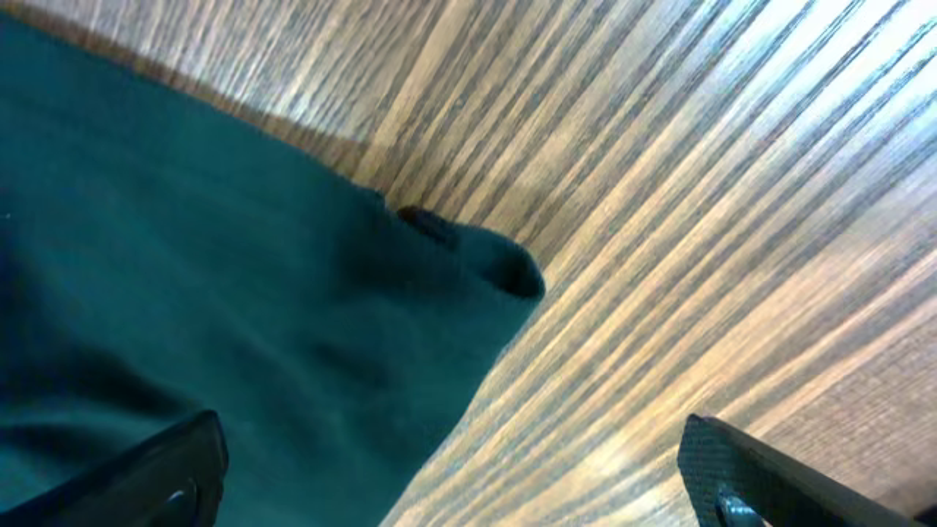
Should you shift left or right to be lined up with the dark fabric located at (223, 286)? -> For the dark fabric located at (223, 286), it's left.
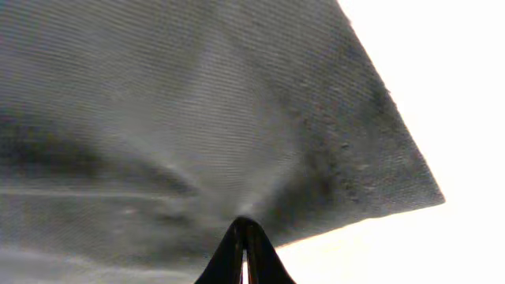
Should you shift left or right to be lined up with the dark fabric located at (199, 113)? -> For the dark fabric located at (199, 113), it's left.
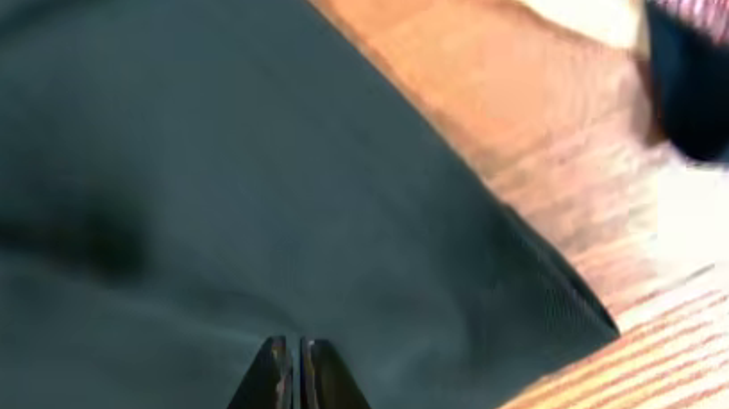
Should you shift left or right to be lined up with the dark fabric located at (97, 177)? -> For the dark fabric located at (97, 177), it's left.
